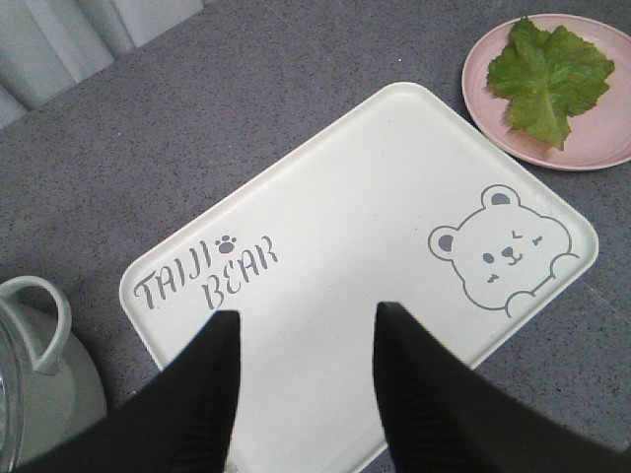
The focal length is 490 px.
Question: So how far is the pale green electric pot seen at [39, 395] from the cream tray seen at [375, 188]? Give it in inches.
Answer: 12.4 inches.

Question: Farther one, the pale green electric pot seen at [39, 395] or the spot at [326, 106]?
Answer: The spot at [326, 106].

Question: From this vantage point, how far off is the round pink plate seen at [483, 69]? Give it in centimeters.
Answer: 50.9 centimeters.

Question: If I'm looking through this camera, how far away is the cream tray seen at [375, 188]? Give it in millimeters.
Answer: 462 millimeters.

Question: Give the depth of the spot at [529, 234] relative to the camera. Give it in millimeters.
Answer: 429 millimeters.

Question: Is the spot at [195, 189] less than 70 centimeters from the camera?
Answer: Yes.

